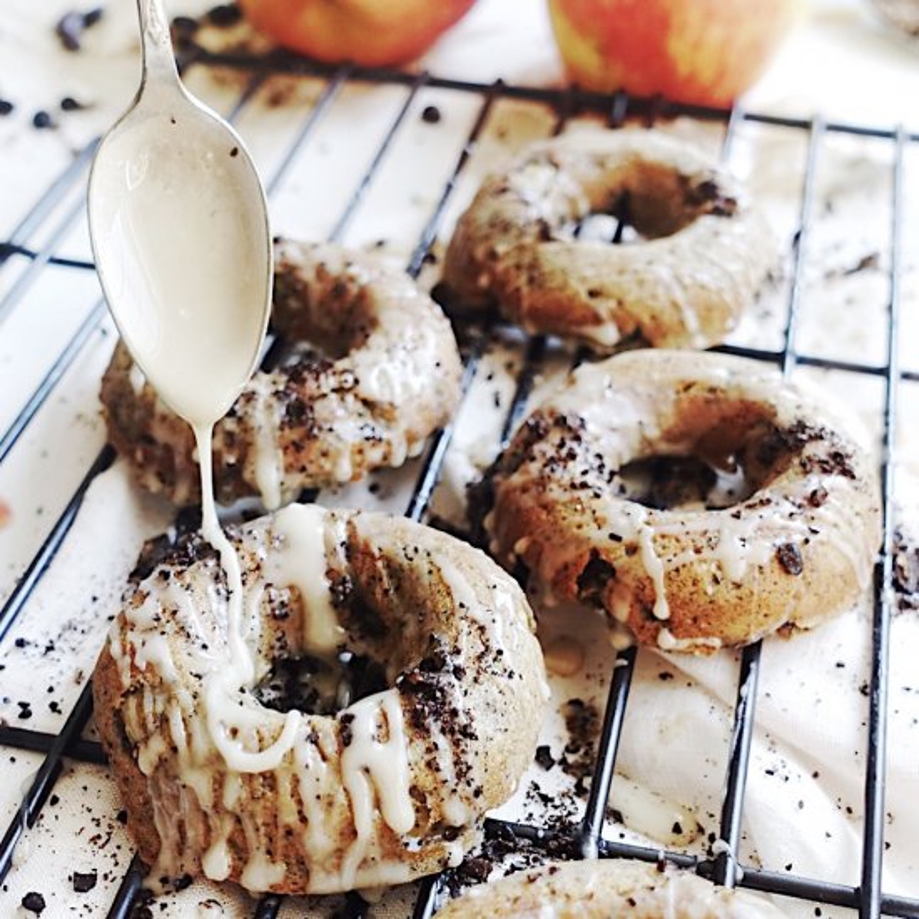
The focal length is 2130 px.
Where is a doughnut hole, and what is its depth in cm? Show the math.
Location: (709, 458)
Edge pixels: (617, 492), (799, 433)
Span in pixels = √((799 - 617)² + (492 - 433)²) = 191 px
Physical span ≈ 4.1 cm
Depth = focal length · physical span / span in pixels = 2130 · 4.1 / 191 = 45.7 cm
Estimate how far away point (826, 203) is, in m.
0.56
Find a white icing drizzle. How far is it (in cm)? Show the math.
Location: (238, 649)
Edge pixels: (201, 425), (251, 769)
Span in pixels = √((251 - 201)² + (769 - 425)²) = 348 px
Physical span ≈ 6.2 cm
Depth = focal length · physical span / span in pixels = 2130 · 6.2 / 348 = 37.9 cm
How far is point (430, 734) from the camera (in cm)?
37.4
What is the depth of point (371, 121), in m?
0.59
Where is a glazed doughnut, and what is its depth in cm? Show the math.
Location: (318, 762)
Edge pixels: (107, 752), (538, 652)
Span in pixels = √((538 - 107)² + (752 - 652)²) = 442 px
Physical span ≈ 7.9 cm
Depth = focal length · physical span / span in pixels = 2130 · 7.9 / 442 = 38.1 cm
